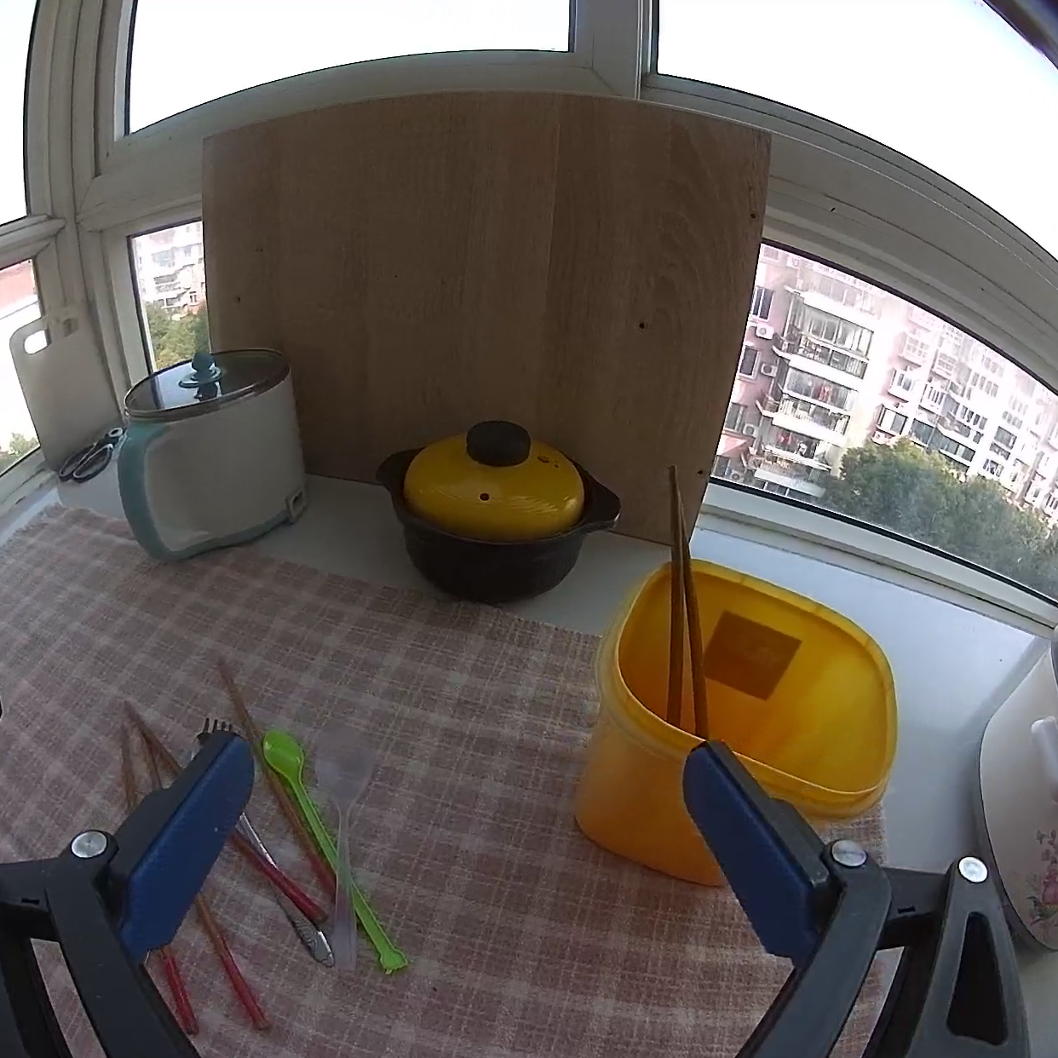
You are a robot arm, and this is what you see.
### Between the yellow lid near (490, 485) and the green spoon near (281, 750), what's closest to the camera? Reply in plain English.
Between the yellow lid near (490, 485) and the green spoon near (281, 750), the one that comes first in depth is the green spoon.

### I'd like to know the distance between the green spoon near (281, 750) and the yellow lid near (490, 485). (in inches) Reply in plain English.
The distance from the green spoon near (281, 750) to the yellow lid near (490, 485) is 9.2 inches.

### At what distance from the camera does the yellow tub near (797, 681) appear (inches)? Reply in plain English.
The depth of the yellow tub near (797, 681) is 9.7 inches.

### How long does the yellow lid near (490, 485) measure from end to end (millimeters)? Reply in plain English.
The estimated length of the yellow lid near (490, 485) is 140 millimeters.

